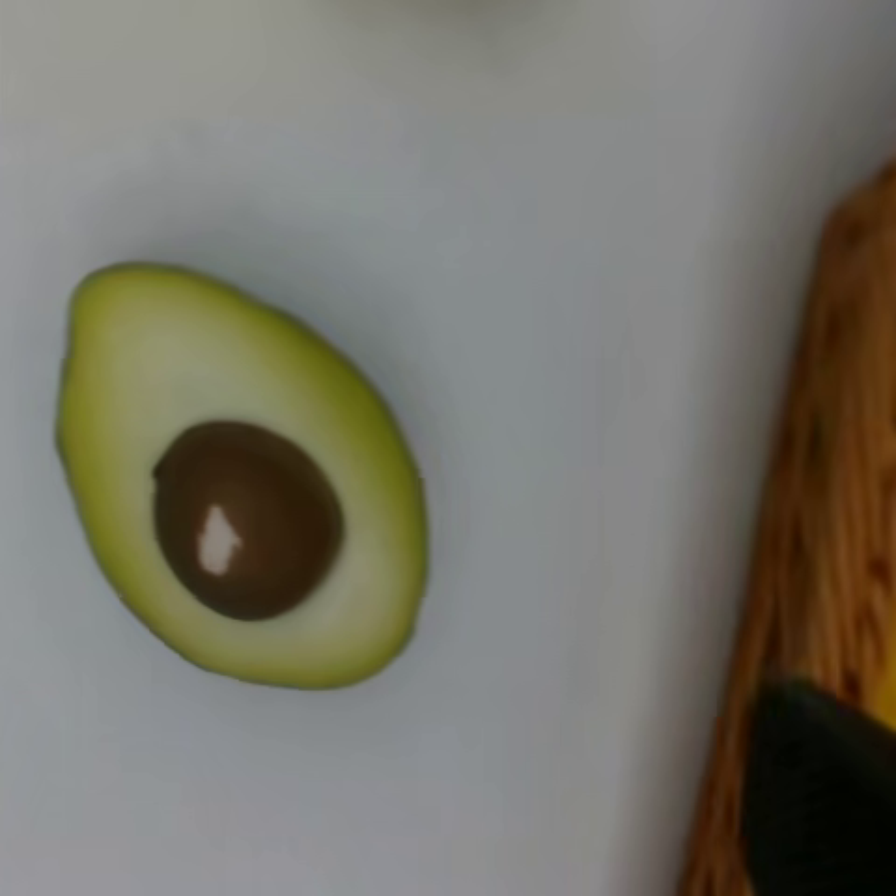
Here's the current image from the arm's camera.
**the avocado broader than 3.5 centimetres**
yes

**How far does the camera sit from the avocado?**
~20.0 centimetres

